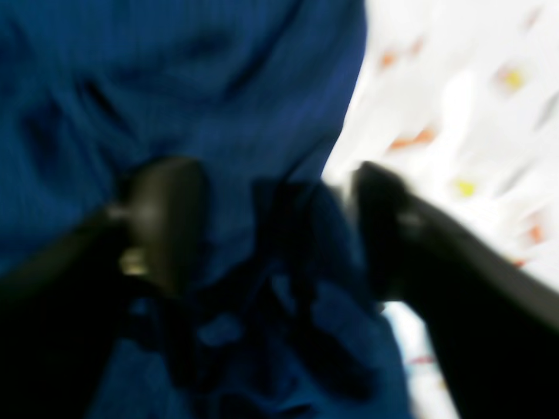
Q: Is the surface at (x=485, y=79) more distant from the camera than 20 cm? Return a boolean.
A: False
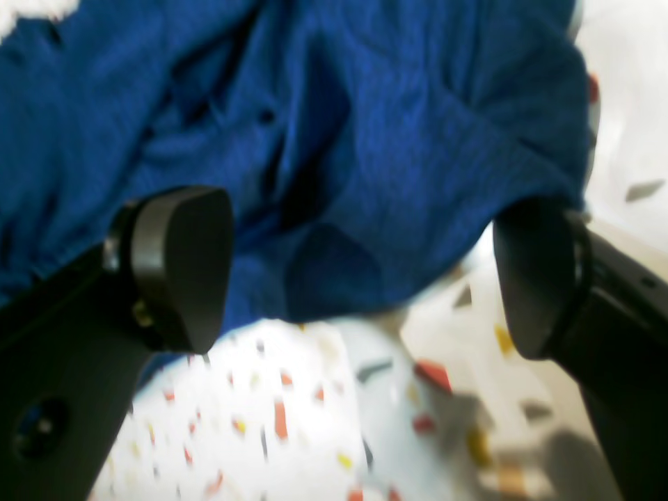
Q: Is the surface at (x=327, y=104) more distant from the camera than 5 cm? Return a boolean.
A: True
